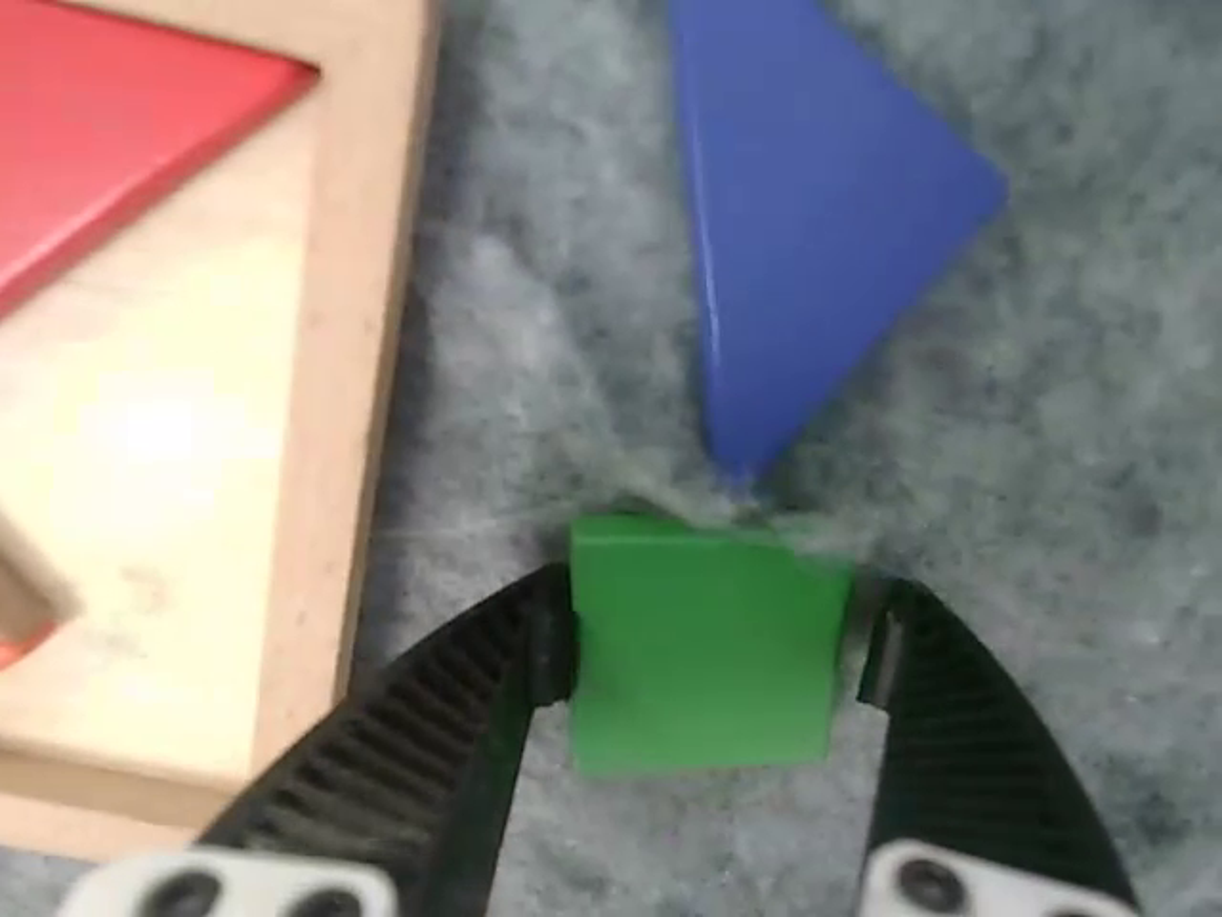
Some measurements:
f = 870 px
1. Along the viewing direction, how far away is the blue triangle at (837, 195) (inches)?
3.9 in
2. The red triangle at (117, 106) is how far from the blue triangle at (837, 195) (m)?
0.080 m
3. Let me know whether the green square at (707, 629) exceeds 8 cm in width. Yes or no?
No
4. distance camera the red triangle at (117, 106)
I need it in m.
0.095 m
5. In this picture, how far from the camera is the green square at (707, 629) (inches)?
4.8 in
